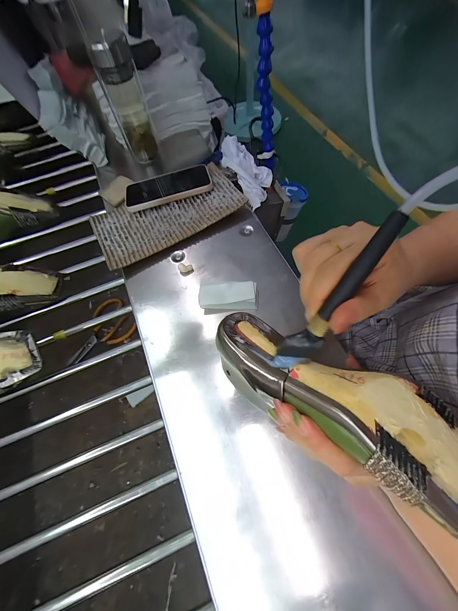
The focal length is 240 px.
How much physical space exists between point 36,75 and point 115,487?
0.771 metres

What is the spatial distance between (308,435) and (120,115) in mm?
582

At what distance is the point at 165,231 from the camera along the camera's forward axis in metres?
0.400

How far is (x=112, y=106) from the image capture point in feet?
1.423

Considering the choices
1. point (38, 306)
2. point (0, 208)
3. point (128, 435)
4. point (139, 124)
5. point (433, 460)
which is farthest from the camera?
point (139, 124)

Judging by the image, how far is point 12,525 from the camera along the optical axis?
437 mm

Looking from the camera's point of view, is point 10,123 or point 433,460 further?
point 10,123

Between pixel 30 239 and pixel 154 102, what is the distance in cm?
37.6

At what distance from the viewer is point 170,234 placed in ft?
1.294

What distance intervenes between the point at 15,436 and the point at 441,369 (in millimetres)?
513

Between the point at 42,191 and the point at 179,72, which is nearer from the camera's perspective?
the point at 179,72

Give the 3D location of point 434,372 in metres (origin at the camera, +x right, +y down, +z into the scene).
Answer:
(0.188, 0.061, 0.217)

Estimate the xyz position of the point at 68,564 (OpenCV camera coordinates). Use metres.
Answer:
(-0.275, 0.444, 0.408)

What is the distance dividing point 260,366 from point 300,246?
110 millimetres

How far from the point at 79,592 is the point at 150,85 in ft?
2.535

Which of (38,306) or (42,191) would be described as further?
(42,191)

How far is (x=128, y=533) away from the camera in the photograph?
0.428 meters

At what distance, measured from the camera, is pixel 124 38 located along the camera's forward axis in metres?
0.349

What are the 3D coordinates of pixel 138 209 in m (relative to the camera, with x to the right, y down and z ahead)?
(-0.158, -0.169, 0.417)

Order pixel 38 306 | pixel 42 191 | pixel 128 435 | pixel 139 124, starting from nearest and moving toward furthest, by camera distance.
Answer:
pixel 128 435
pixel 38 306
pixel 139 124
pixel 42 191

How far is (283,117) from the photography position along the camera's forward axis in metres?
1.633

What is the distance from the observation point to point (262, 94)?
1.177ft

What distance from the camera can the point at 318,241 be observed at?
0.649 ft
